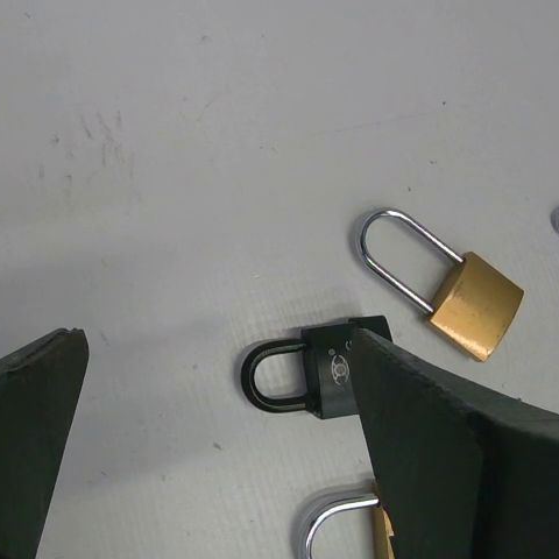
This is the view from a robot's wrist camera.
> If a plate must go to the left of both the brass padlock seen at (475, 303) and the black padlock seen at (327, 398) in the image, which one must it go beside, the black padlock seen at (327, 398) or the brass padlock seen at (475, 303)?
the black padlock
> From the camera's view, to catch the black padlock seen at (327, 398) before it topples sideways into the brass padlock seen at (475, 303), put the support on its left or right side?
right
